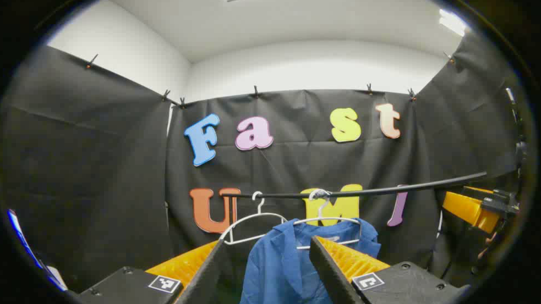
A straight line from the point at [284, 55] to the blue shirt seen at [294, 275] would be 7.1 feet long.
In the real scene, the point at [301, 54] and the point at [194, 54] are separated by 4.7 feet, point to point.
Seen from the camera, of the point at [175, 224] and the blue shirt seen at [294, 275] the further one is the point at [175, 224].
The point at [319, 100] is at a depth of 3.3 feet.
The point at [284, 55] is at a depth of 5.7 feet.
